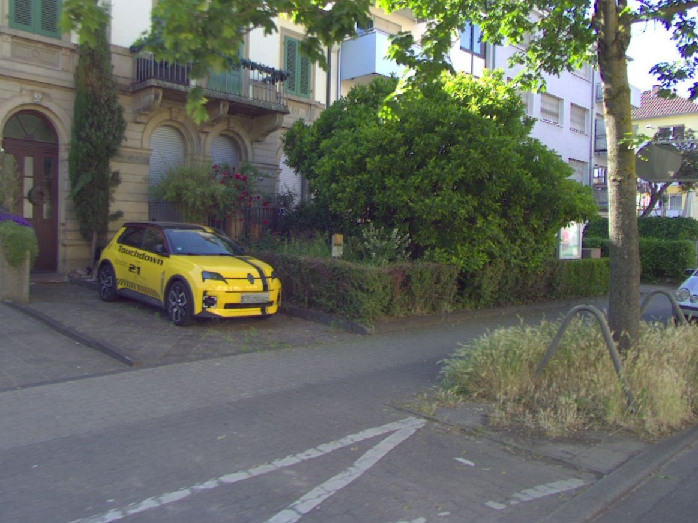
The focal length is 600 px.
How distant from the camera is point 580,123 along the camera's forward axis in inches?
1346

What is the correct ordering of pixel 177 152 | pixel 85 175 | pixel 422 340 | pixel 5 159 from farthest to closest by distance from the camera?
pixel 177 152
pixel 85 175
pixel 5 159
pixel 422 340

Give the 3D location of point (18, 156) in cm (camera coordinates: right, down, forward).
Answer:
(-715, -220, 1200)

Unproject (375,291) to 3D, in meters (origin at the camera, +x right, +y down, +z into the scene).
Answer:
(0.38, 0.45, 9.44)

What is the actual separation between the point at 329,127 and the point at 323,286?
4824 mm

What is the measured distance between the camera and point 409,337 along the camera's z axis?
8.89m

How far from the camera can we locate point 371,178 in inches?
440

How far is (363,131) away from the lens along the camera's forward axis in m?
11.5

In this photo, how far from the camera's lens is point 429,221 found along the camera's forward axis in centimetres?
1213

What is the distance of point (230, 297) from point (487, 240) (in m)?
5.42

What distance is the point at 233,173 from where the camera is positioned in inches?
528

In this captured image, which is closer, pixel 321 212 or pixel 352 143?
pixel 352 143

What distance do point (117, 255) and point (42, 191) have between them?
3731mm

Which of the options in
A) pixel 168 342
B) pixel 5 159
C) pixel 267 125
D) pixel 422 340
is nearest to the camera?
pixel 168 342

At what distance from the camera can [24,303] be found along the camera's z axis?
9.47m

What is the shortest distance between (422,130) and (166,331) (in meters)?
6.02

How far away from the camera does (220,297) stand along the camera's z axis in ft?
28.0

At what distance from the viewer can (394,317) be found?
9.77m

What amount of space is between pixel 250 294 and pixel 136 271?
88.2 inches

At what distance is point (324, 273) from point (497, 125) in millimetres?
4255

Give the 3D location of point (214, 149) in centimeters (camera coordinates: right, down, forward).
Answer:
(-352, -284, 1524)

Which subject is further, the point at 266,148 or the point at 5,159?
the point at 266,148

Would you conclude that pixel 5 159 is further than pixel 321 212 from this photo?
No
